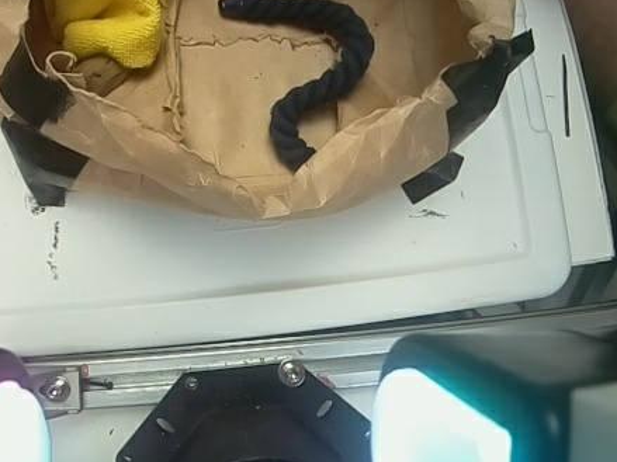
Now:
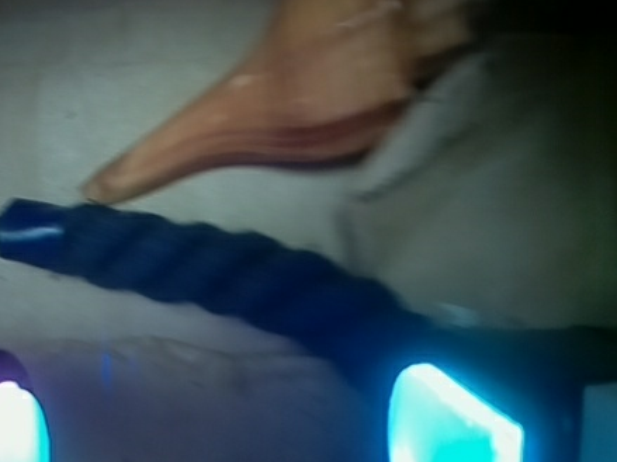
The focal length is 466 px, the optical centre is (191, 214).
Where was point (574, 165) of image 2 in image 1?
out of view
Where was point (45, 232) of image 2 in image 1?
[233, 0]
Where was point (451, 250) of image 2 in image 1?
[355, 1]
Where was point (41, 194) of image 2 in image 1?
out of view
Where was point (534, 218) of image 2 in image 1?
out of view
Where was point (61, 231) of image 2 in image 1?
out of view
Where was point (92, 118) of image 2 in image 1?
out of view
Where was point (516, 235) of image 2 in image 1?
out of view
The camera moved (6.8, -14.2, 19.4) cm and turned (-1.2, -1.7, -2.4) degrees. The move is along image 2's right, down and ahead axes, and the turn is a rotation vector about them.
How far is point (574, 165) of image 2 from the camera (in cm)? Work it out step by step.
In image 1: out of view, so can't triangulate
Estimated depth ≈ 8.2 cm
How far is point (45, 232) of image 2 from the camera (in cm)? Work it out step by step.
In image 1: (233, 0)
Lens distortion: small
Without the rotation = (233, 0) rotated by (1.2, 1.7, 2.4) degrees = (257, -10)
Disparity in y = -10 - 232 = -242 px
Pixels from centre = -10 - 214 = -224 px
Depth = (focal length × move down - pixels from centre × move ahead) / disparity = (466 × (-14.2) - (-224) × 19.4) / (-242) = (-6617.2 - (-4345.6)) / (-242) = -2271.6 / (-242) = 9.4 cm
